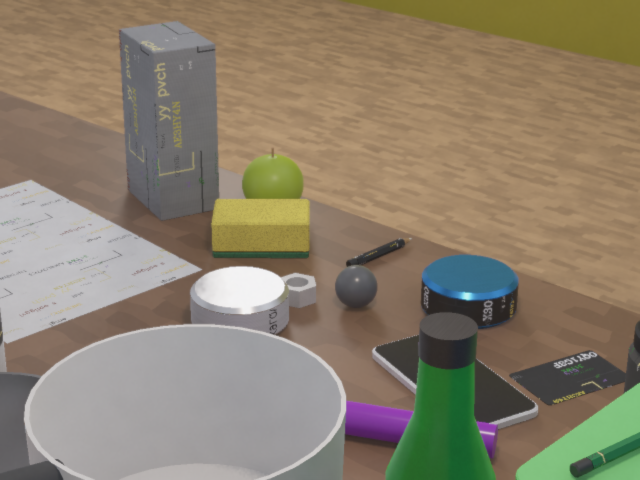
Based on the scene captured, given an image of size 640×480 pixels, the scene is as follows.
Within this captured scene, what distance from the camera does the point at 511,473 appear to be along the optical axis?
38.80 inches

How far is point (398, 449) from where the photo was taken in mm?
734

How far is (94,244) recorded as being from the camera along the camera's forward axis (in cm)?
133.2

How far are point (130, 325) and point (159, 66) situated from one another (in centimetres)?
27.6

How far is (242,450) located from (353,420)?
8.9 centimetres

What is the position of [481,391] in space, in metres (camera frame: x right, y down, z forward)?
(0.127, 0.119, 1.072)

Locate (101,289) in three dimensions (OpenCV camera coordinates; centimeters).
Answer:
(-19.9, 4.5, 124.5)

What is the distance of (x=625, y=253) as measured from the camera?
2800mm

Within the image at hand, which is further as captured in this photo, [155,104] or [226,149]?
[226,149]

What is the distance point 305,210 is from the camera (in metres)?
1.32

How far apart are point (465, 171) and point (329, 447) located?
95.42 inches

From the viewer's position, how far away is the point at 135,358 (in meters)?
0.94

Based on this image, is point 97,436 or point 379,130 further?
point 379,130

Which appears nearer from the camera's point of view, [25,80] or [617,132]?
[617,132]

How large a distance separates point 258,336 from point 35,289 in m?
0.38

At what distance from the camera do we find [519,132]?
11.285ft

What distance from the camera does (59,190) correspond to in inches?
57.27
